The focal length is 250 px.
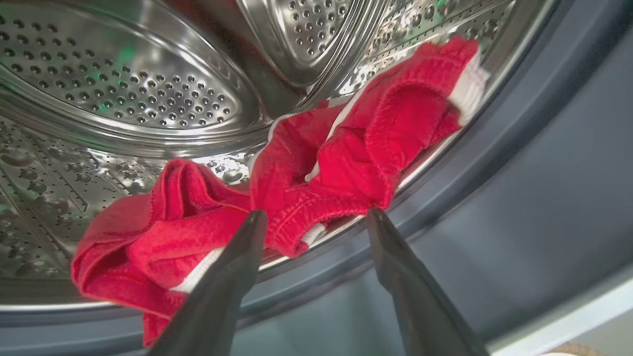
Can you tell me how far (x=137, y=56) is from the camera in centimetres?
30.8

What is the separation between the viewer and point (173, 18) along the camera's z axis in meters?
0.296

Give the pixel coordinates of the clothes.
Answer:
[347, 159]

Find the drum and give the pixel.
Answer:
[115, 87]

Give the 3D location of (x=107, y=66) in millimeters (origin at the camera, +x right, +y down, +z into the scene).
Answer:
(-253, -136, 300)

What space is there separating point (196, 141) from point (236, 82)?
10.2cm

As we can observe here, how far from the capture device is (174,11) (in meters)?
0.292

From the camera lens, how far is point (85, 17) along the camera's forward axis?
10.58 inches

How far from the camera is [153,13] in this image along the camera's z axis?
28.7 cm

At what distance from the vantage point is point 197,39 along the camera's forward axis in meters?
0.318

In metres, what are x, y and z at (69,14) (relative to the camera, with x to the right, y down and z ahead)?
(-0.268, -0.178, 0.261)

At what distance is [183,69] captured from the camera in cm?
32.9

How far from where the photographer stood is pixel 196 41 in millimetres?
319

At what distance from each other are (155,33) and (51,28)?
10.6 centimetres
